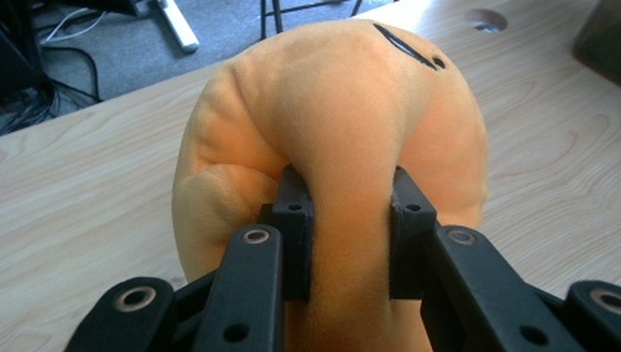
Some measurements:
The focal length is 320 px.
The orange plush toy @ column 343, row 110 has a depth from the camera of 3.4in.
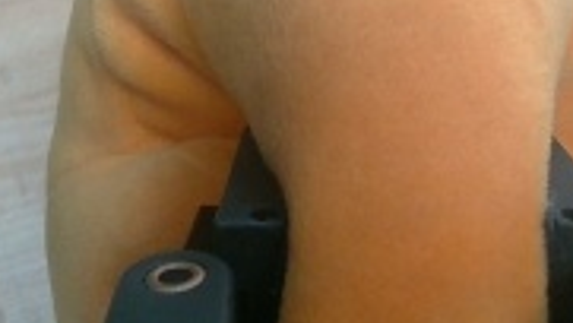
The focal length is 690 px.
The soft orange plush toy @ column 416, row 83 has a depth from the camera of 3.0in.
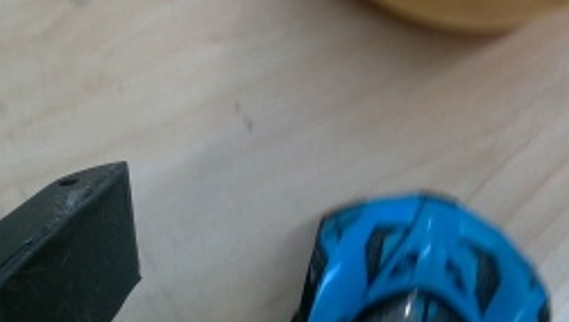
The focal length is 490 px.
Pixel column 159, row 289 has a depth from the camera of 6.2in.
